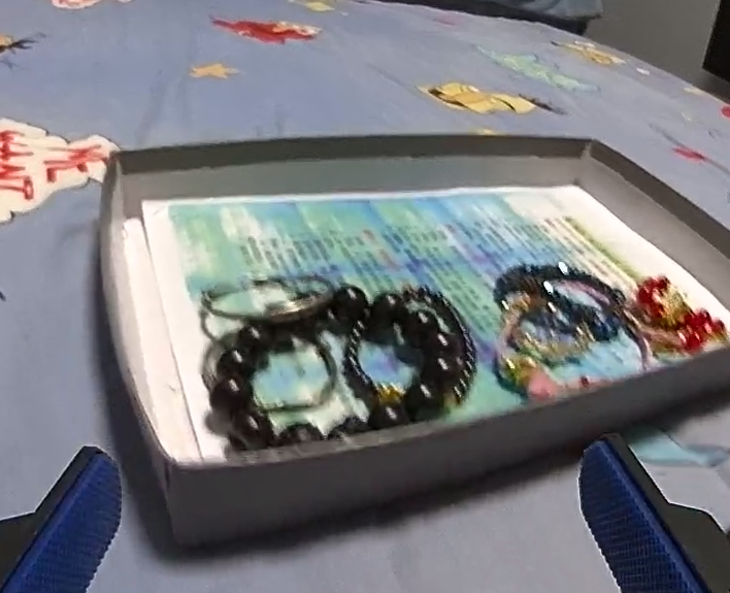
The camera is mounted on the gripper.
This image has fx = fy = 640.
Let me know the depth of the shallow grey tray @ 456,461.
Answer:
17.4 centimeters.
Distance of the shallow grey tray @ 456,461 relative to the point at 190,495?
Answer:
7.4 centimeters.
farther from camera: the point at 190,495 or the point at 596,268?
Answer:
The point at 596,268.
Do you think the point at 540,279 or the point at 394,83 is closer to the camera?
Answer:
The point at 540,279.
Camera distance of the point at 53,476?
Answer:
15.8 centimeters.
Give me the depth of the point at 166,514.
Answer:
15.9 centimeters.
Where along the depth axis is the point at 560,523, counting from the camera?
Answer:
17.5 centimeters.
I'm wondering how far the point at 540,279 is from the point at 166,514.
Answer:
19.4 centimeters.
